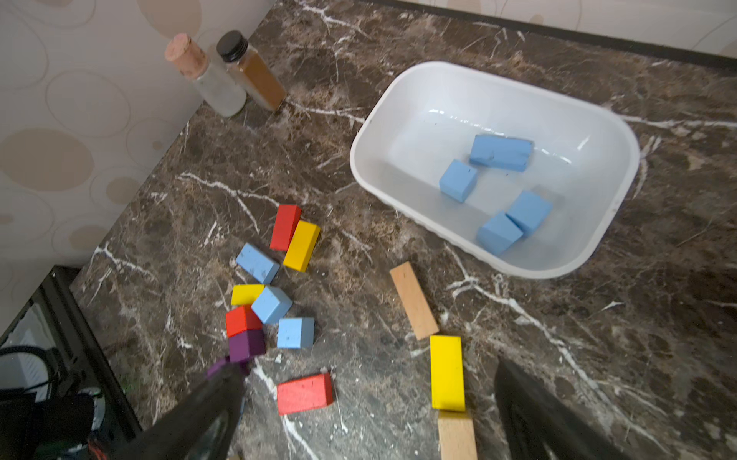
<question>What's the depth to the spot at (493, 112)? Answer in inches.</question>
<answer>11.6 inches</answer>
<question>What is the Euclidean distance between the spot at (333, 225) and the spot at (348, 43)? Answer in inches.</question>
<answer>12.1 inches</answer>
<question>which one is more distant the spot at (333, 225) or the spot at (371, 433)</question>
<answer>The spot at (333, 225)</answer>
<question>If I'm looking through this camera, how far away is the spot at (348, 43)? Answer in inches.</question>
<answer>17.5 inches</answer>
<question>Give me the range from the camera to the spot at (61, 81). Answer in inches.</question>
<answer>16.3 inches</answer>
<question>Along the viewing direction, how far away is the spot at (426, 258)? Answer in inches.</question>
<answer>11.9 inches</answer>
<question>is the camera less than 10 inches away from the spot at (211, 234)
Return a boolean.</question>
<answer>False</answer>
